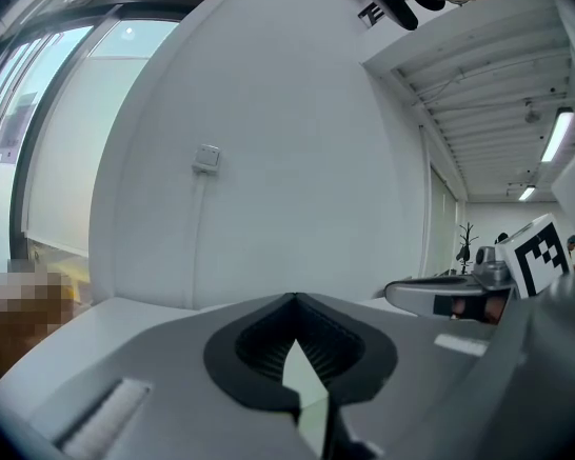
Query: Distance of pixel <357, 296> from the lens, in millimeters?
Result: 856 mm.
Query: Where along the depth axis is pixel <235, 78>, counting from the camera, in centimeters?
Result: 46.8 cm.
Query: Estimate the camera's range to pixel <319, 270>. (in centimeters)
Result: 71.2 cm.
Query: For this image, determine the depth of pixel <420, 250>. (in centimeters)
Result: 130.0 cm.
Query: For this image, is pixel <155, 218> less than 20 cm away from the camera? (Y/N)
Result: N.
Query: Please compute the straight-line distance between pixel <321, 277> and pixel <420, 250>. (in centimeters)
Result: 130.7 cm.
